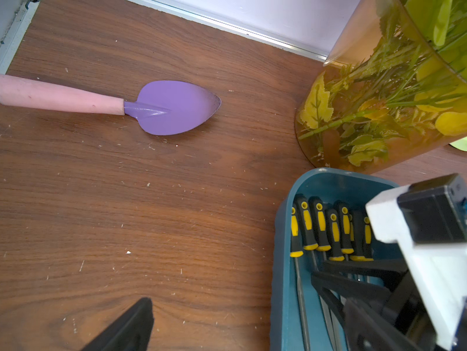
the wooden handle at 17,91 relative offset (hand frame) (centimetres; use signs: + is right and up and forward) = [-22, 8, 15]
pre-approach end effector alignment for the purple trowel (centimetres; use signs: + is right and up) = [-9, 6]
